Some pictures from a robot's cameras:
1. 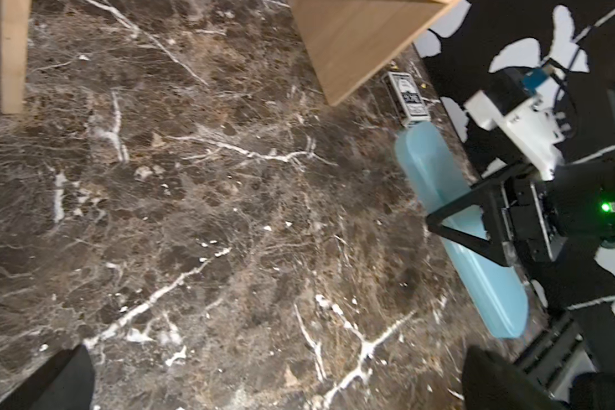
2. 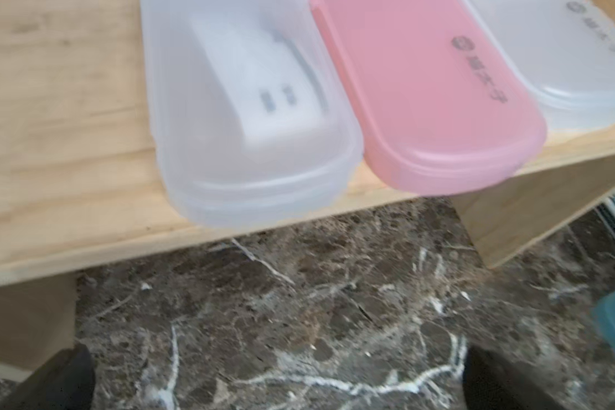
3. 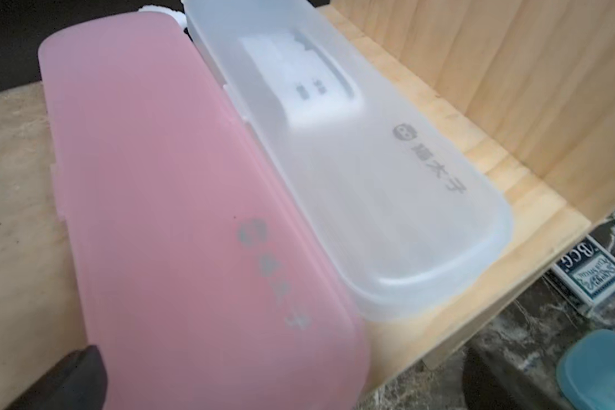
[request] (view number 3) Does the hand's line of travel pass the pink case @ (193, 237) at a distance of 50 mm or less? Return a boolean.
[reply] True
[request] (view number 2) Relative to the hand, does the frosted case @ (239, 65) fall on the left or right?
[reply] left
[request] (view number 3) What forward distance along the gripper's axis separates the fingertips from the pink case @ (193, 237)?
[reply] 37 mm in the pointing direction.
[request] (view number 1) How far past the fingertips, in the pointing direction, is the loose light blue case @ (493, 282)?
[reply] 197 mm or so.
